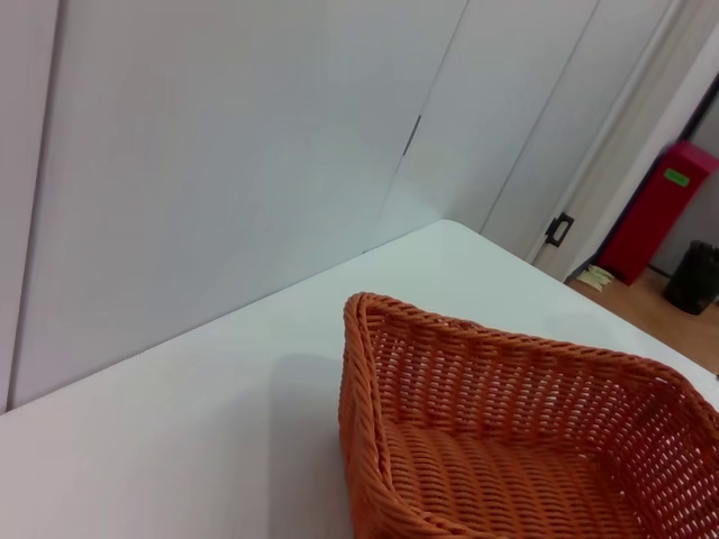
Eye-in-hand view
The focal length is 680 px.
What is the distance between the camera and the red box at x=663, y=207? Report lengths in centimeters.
around 299.5cm

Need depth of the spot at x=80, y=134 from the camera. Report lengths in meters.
around 0.342m

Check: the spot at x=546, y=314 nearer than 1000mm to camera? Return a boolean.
true

